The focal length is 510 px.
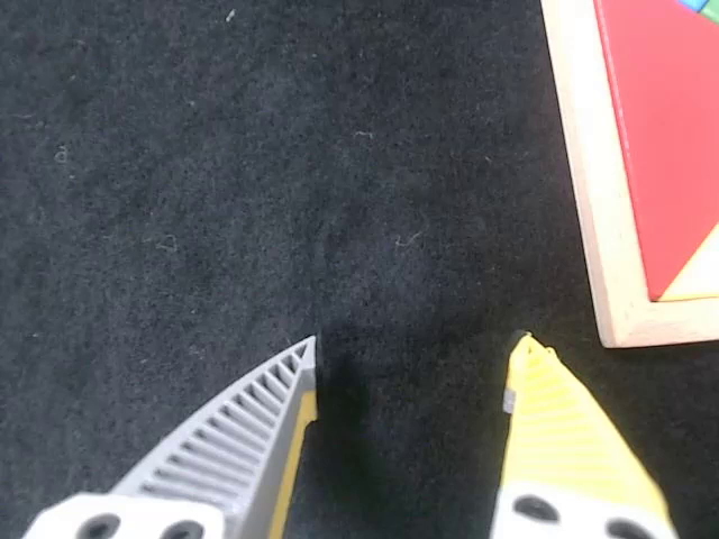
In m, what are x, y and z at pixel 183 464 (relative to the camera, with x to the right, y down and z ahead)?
(-0.028, 0.034, 0.087)

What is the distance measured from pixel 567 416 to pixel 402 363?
0.154 feet

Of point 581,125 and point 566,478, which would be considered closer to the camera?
point 566,478

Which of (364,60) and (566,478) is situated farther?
(364,60)

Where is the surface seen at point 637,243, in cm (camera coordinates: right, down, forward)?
(7.2, -0.5, 12.7)

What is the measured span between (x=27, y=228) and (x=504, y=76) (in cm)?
14.2

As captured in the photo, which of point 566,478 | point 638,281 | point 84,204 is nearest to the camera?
point 566,478

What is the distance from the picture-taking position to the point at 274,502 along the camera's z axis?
3.58 inches

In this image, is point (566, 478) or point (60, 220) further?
point (60, 220)

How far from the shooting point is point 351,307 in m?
0.138

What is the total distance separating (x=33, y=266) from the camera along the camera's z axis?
14.6 centimetres

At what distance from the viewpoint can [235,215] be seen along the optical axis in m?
0.144

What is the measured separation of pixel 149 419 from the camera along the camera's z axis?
13.9cm

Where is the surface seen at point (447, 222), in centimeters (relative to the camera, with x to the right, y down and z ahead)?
(2.7, -1.1, 13.8)

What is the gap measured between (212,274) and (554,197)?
9.5 cm

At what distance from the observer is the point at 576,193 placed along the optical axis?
5.31 inches

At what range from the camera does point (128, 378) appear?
0.140 m

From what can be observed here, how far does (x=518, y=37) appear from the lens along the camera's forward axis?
0.143 metres

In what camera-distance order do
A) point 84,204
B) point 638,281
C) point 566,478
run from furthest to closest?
point 84,204 → point 638,281 → point 566,478

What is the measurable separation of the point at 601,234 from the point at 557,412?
0.052 m

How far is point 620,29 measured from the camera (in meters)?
0.132

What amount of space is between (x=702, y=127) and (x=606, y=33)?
0.112 feet

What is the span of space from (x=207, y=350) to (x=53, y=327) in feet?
0.146
